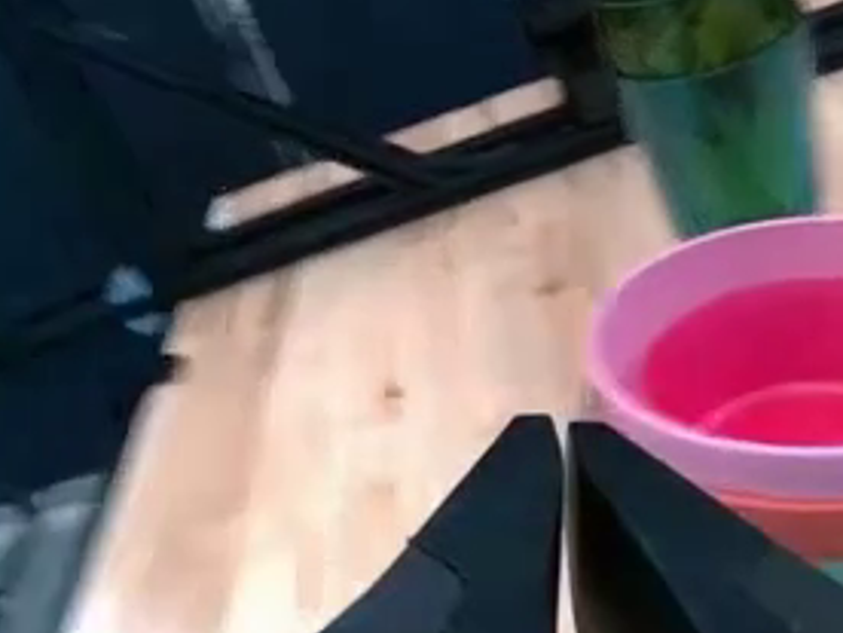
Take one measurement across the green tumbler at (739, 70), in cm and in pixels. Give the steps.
Real size ≈ 8.0 cm
Endpoints: (622, 94), (811, 57)
Apparent size = √((811 − 622)² + (94 − 57)²) = 193 px
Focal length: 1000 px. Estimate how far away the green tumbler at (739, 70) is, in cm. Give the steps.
Distance from the camera = focal length × real size / apparent size = 1000 × 8.0 / 193 = 41.5 cm
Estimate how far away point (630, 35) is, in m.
0.42
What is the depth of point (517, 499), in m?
0.08
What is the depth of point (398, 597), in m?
0.07
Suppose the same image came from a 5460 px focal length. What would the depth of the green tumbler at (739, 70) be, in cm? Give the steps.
Distance from the camera = focal length × real size / apparent size = 5460 × 8.0 / 193 = 226.3 cm
